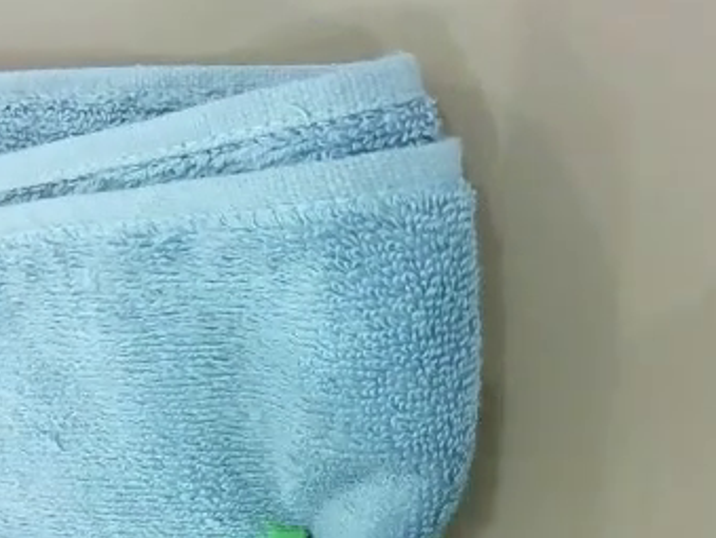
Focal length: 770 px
How far is the surface at (106, 361) away from the surface at (698, 193)? Measure in centimeters. A rough figure will do. Answer in JSON.
=> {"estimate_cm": 11}
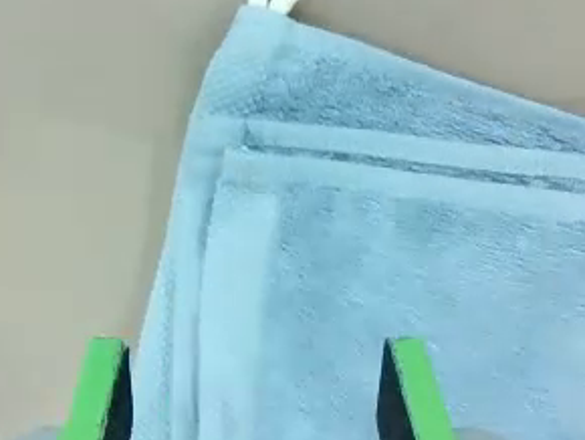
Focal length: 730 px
How far is the surface at (245, 67) away from the surface at (386, 112)? Measure in centimeters. A rough figure will do. Answer in JSON.
=> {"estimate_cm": 5}
